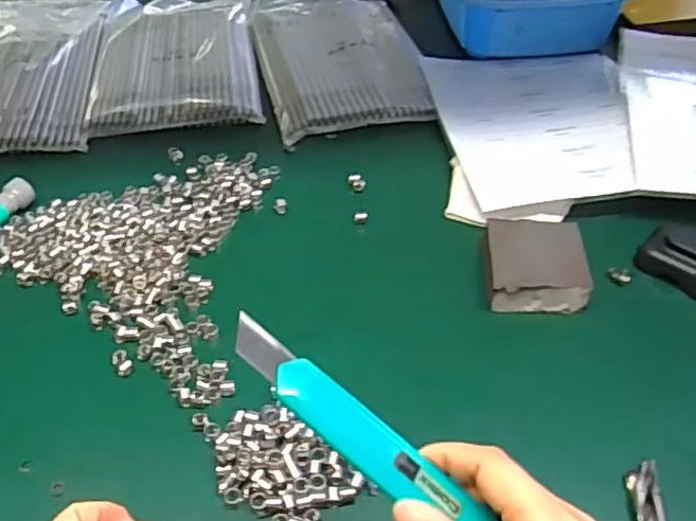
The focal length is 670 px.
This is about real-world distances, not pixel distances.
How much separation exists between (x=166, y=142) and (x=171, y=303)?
0.242 meters

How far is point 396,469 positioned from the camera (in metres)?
0.282

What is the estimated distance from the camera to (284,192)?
617 millimetres

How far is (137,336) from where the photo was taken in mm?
478

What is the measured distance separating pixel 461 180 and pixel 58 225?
35.8 centimetres

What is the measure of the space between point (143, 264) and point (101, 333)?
0.067 meters

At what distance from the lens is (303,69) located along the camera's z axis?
75.9 cm

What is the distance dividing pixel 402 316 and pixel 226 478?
0.193 metres

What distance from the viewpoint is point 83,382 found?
45.1 centimetres

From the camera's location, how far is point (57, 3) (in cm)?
87.0

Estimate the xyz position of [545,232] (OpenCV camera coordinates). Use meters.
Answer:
(0.155, -0.022, 0.546)

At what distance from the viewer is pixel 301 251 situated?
1.848 ft

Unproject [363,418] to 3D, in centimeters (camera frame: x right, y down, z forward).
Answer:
(0.7, 6.9, 29.0)

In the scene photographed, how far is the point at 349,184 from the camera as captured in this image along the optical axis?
62.7 centimetres

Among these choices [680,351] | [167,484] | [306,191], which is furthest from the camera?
[306,191]

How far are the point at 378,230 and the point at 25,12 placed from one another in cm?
58.0

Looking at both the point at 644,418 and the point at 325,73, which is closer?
the point at 644,418

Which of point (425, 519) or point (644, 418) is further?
point (644, 418)

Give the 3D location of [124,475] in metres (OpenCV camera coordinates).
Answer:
(-0.140, 0.135, 0.402)

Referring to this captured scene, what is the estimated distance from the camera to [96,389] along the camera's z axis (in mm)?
448

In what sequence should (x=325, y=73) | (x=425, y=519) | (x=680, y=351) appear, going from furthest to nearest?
(x=325, y=73) → (x=680, y=351) → (x=425, y=519)

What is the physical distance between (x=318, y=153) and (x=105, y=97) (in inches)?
9.89
